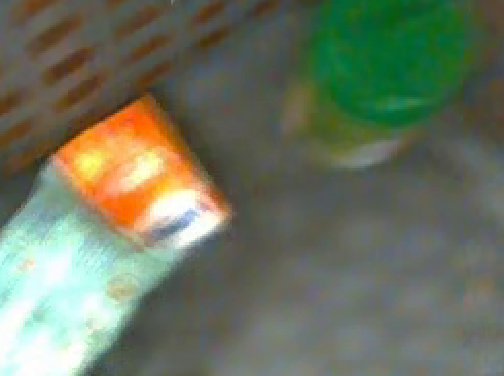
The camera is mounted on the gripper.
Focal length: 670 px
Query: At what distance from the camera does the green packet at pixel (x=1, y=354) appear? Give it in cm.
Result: 29.6 cm
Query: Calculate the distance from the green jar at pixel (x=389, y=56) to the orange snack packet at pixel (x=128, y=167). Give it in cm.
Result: 12.9 cm
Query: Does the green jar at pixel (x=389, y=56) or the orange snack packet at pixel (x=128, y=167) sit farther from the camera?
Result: the orange snack packet
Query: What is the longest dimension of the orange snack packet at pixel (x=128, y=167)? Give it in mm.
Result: 73 mm
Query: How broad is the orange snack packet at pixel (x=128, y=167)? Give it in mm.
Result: 52 mm
